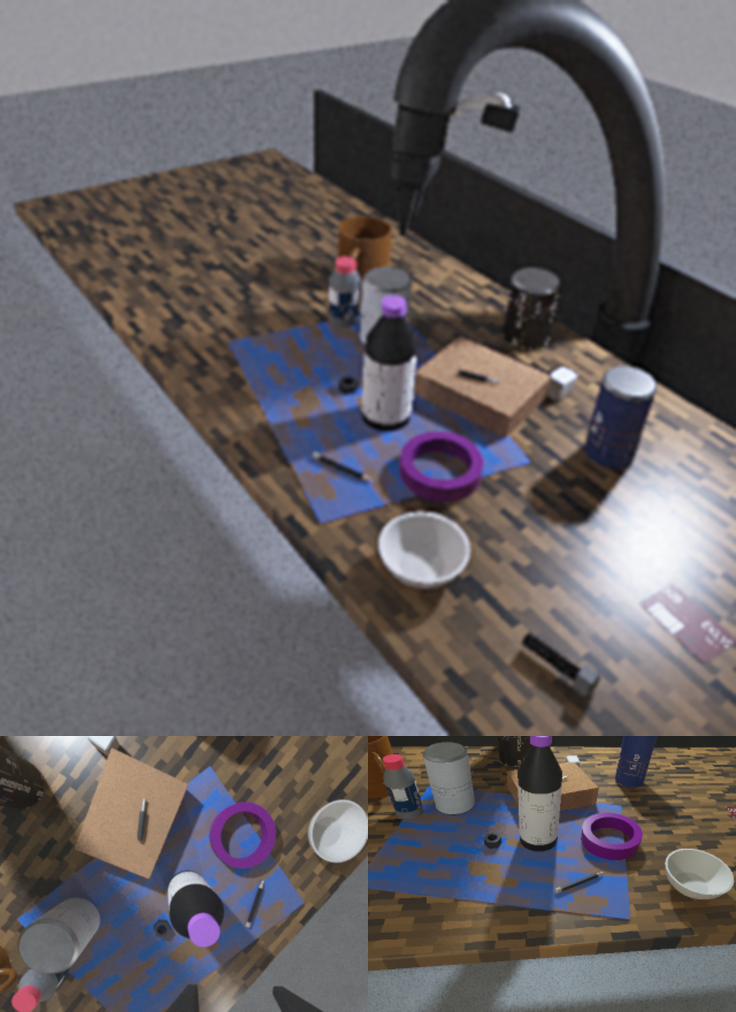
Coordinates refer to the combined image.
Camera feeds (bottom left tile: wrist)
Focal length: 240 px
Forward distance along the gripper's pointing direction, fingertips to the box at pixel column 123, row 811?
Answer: 22.8 cm from the fingertips.
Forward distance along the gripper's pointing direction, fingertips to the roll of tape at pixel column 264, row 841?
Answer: 27.3 cm from the fingertips.
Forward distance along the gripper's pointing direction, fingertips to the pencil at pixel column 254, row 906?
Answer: 28.8 cm from the fingertips.
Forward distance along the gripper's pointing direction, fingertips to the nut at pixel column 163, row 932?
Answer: 27.5 cm from the fingertips.
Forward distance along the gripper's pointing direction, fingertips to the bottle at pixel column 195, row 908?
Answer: 12.6 cm from the fingertips.
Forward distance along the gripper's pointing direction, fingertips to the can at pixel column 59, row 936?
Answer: 15.8 cm from the fingertips.
